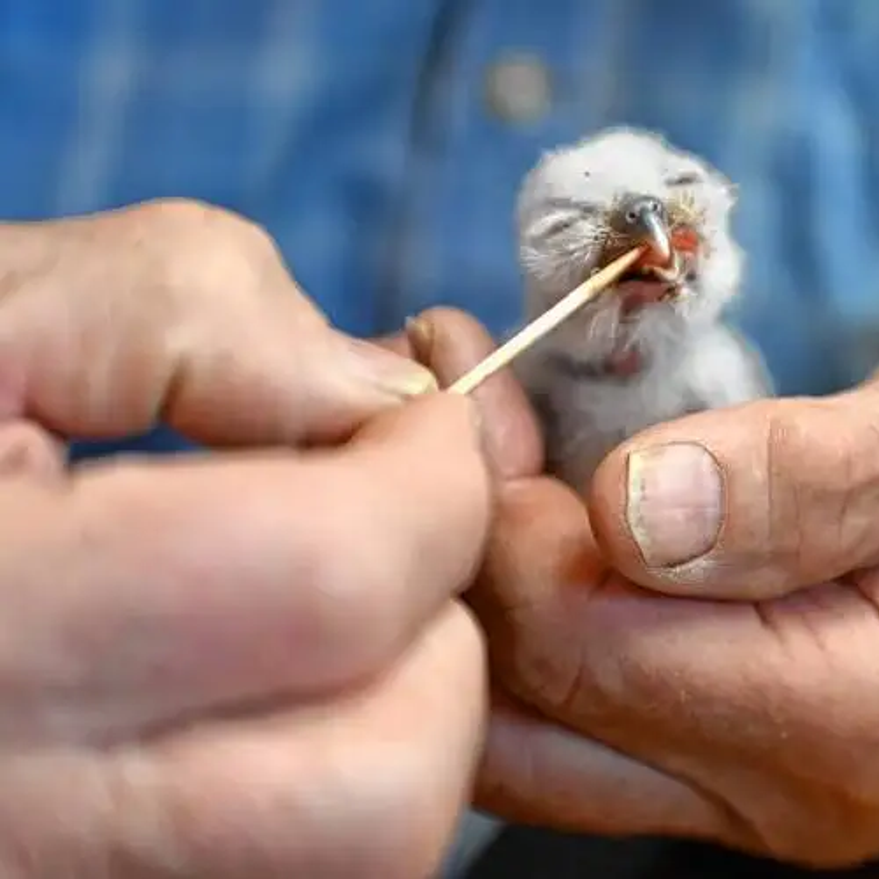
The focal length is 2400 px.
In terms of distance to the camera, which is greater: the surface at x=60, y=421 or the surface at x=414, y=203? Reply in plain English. The surface at x=414, y=203.
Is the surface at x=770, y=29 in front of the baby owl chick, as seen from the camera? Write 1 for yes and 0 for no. 0
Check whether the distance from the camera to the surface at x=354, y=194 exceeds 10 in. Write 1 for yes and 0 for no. 1
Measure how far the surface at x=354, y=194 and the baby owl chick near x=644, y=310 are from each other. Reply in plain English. Straight line: 3.5 in.
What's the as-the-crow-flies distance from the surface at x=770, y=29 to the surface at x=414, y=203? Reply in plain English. roughly 2.6 in
